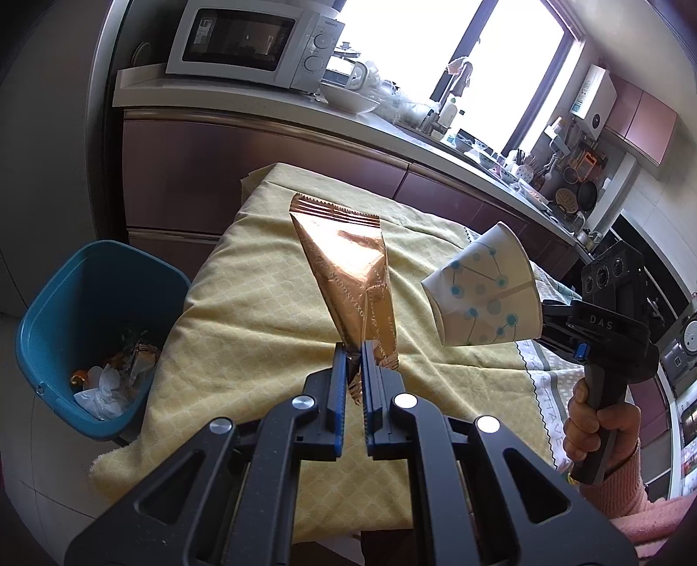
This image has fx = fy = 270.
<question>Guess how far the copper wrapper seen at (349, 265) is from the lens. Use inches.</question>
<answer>5 in</answer>
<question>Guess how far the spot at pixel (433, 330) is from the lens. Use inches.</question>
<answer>10 in</answer>
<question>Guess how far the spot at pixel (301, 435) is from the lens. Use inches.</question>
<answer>3 in</answer>
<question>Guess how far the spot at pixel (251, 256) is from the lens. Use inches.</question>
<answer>9 in</answer>
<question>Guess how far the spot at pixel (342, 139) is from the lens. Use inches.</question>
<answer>21 in</answer>
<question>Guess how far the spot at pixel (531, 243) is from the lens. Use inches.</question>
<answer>42 in</answer>
